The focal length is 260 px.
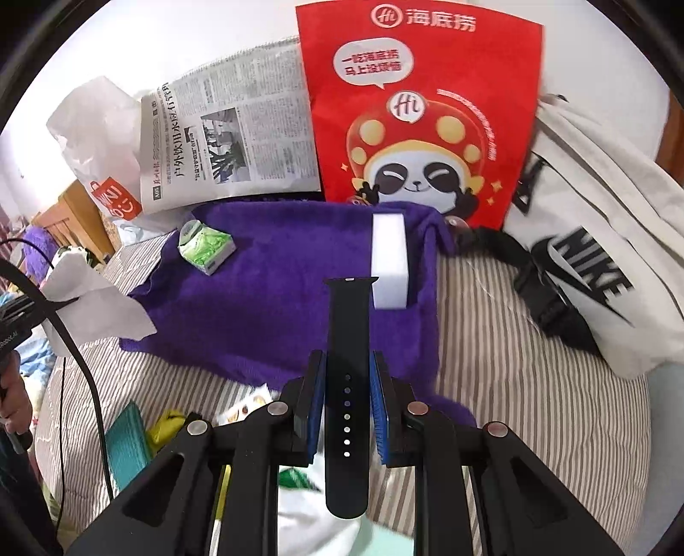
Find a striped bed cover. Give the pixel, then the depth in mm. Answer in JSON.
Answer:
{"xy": [513, 364], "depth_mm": 202}

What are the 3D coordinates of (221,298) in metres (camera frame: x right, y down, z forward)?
(-0.141, 0.009, 0.271)

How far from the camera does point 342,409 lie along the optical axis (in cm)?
11.1

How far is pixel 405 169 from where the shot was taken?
10.02 inches

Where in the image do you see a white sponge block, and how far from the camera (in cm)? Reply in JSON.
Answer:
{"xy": [389, 261], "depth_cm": 21.5}

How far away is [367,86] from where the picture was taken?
0.648ft

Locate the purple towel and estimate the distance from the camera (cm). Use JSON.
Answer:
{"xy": [278, 308], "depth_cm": 25.7}

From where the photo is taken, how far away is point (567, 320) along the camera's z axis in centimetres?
18.9

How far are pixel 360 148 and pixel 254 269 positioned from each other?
0.592 feet

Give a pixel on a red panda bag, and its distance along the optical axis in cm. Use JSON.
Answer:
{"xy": [423, 107], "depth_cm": 19.9}

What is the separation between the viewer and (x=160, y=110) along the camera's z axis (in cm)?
23.4

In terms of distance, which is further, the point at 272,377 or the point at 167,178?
the point at 167,178

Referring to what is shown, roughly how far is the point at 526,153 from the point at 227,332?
1.176 feet

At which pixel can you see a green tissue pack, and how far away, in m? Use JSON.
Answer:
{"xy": [207, 248], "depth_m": 0.284}

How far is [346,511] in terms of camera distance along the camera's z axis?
9.0 centimetres

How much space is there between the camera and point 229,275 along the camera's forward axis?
291mm

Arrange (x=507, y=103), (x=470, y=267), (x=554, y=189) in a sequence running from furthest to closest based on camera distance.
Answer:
(x=470, y=267) → (x=554, y=189) → (x=507, y=103)

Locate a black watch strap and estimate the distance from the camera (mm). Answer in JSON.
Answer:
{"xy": [347, 377], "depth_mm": 120}

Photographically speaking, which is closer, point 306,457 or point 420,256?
point 306,457

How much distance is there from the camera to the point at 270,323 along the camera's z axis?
24.8cm

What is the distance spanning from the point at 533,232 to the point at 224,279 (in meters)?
0.353

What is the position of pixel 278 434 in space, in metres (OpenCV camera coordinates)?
(-0.021, 0.045, 0.071)
